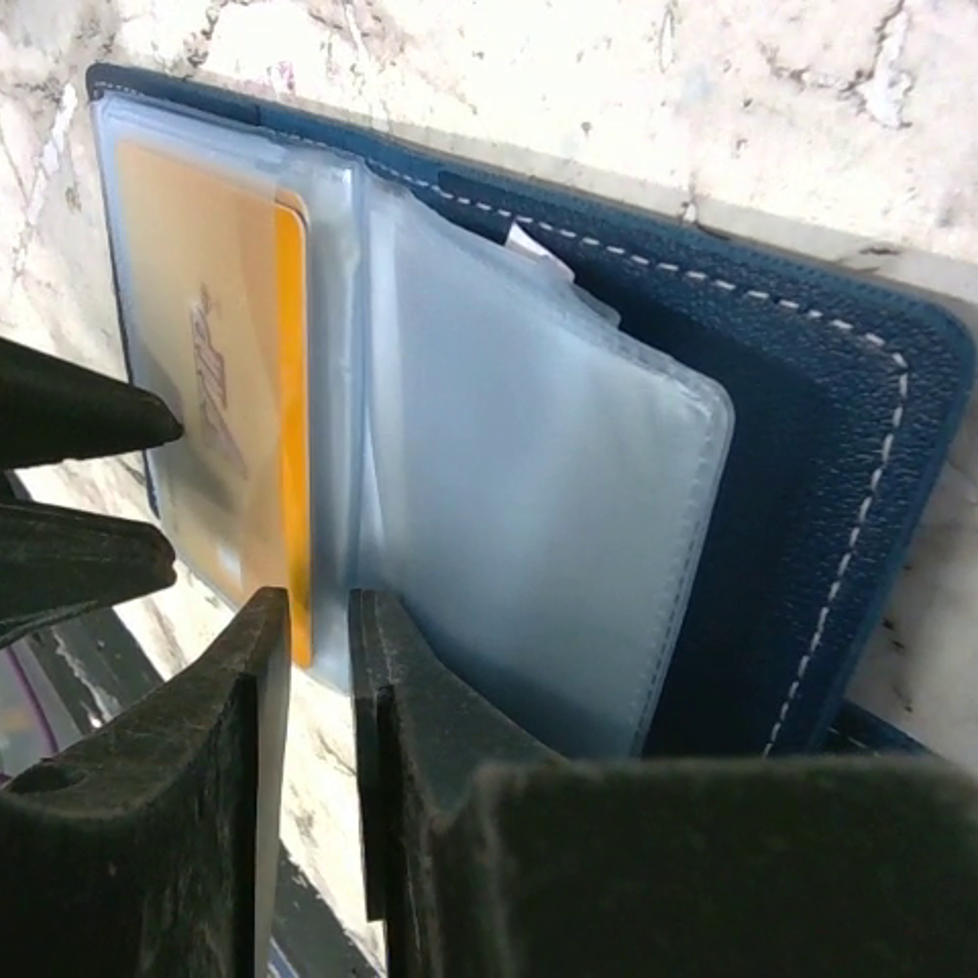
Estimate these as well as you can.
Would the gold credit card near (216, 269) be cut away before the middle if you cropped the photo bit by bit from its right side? No.
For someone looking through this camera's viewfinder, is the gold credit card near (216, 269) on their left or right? Left.
